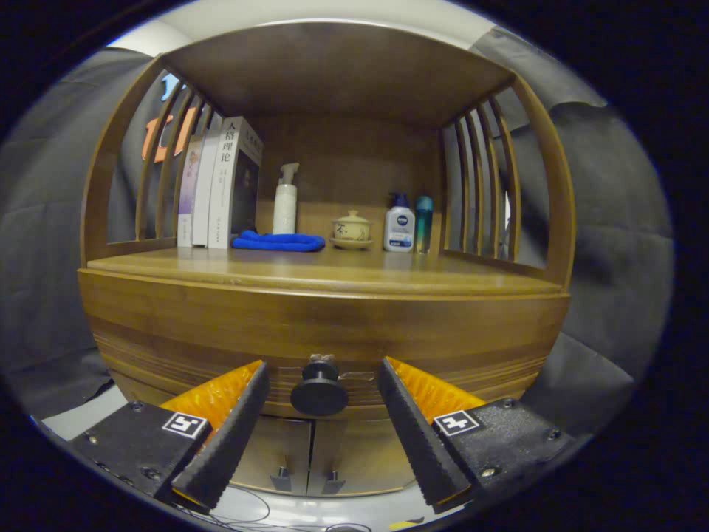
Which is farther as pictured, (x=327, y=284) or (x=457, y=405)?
(x=327, y=284)

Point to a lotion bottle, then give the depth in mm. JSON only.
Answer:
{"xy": [398, 224], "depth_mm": 473}

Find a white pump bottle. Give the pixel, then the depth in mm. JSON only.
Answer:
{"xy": [286, 200], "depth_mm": 437}

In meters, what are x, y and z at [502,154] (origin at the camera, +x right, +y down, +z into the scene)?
(0.257, -0.212, 0.293)

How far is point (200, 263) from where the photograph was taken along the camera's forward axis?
0.647 ft

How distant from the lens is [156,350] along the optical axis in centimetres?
14.9

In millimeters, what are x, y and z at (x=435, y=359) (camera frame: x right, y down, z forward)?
(71, 89, 179)

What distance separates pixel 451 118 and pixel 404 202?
283 mm

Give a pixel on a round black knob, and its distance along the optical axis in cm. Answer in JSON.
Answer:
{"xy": [320, 392], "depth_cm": 11.4}

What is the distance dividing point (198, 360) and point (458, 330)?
0.22 metres

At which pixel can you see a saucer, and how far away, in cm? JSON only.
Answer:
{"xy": [351, 245], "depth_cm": 43.3}

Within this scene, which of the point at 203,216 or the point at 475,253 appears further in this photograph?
the point at 475,253

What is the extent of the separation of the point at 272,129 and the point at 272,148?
0.06 m

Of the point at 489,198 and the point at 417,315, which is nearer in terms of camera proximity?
the point at 417,315

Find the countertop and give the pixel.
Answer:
(318, 273)

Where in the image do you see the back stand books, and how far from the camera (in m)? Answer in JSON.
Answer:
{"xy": [219, 185], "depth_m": 0.317}

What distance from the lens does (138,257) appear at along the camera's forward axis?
19.4 cm

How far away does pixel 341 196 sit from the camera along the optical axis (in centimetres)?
49.2

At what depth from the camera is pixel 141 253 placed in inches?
9.16

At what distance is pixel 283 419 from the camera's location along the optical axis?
0.537 feet

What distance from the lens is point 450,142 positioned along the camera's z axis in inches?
17.98

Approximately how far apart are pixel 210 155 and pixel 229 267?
0.900 ft

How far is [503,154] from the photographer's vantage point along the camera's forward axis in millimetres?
291
